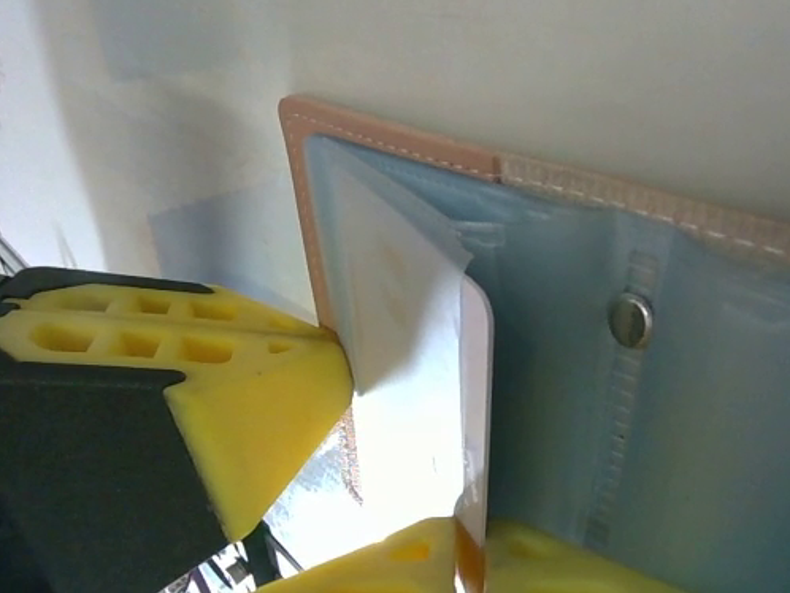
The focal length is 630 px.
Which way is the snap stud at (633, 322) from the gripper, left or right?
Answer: Right, judging by the image.
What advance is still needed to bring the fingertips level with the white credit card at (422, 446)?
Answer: That'd be 3.2 cm.
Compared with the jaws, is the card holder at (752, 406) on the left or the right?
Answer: It's right for the card holder at (752, 406).
